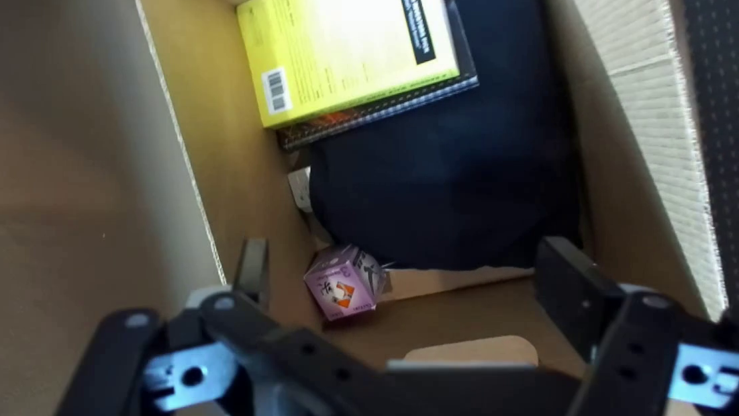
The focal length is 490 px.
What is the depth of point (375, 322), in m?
0.54
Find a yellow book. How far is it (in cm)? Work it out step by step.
Pixel: (346, 29)
Opposite edges: (249, 61), (445, 6)
Size in pixels = √((445 - 249)² + (61 - 6)²) = 204 px
True size ≈ 21.0 cm
Distance = focal length × true size / size in pixels = 490 × 21.0 / 204 = 50.4 cm
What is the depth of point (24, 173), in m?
0.29
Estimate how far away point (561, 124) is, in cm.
49.0
